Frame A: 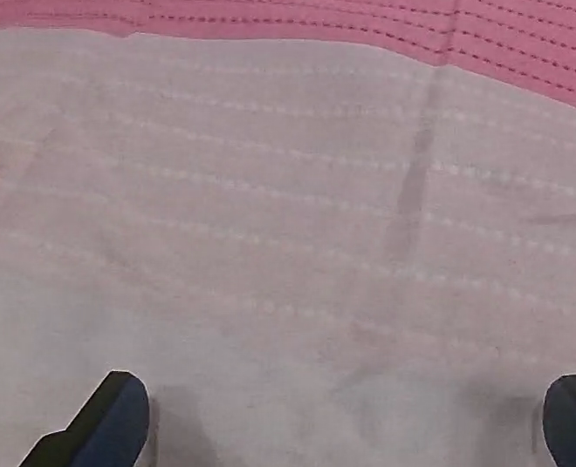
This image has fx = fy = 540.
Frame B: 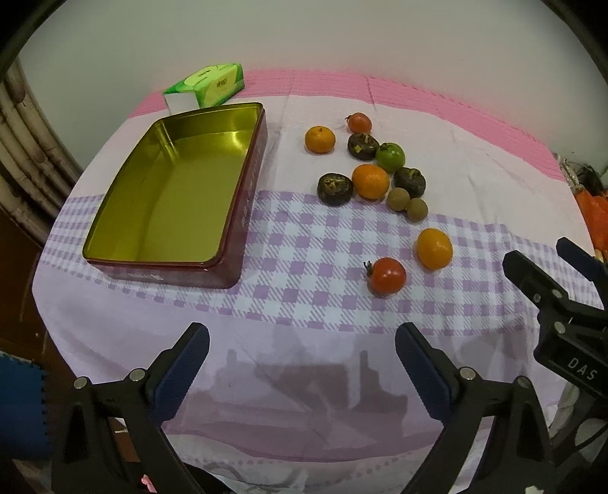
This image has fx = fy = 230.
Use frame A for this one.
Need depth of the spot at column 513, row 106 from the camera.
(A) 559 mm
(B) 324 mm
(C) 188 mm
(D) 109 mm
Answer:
C
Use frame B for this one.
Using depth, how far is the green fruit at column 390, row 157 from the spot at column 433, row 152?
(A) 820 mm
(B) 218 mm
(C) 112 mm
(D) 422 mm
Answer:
C
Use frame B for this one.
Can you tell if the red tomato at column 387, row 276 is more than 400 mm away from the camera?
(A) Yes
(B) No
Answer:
B
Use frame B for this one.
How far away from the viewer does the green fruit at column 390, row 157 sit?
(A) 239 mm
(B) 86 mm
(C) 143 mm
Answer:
A
